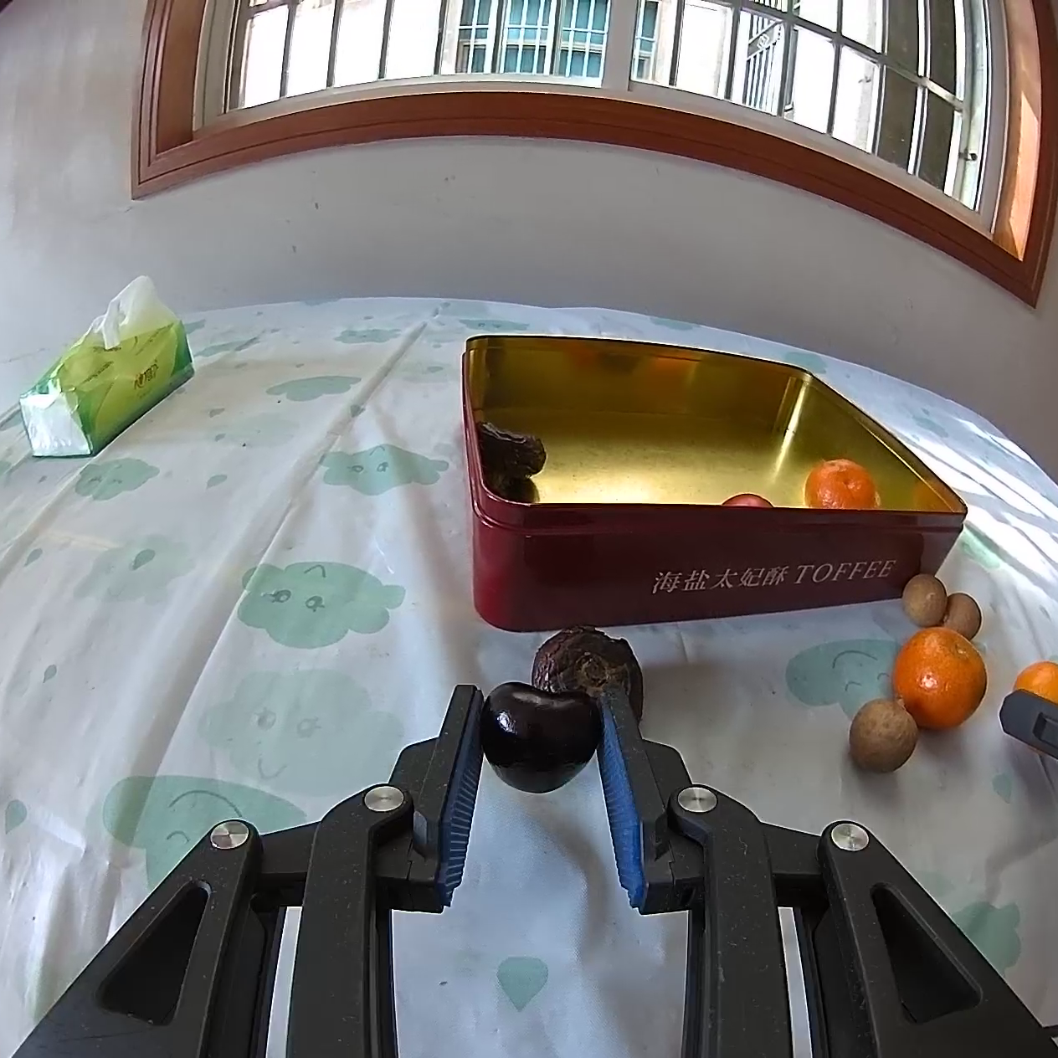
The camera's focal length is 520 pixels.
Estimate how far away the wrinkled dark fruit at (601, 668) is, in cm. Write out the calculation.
Real size ≈ 3.1 cm
Edge pixels: (538, 649), (643, 681)
Apparent size = √((643 − 538)² + (681 − 649)²) = 110 px
Depth = focal length × real size / apparent size = 520 × 3.1 / 110 = 14.7 cm
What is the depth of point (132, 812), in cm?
10.4
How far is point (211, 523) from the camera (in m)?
0.205
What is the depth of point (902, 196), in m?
0.441
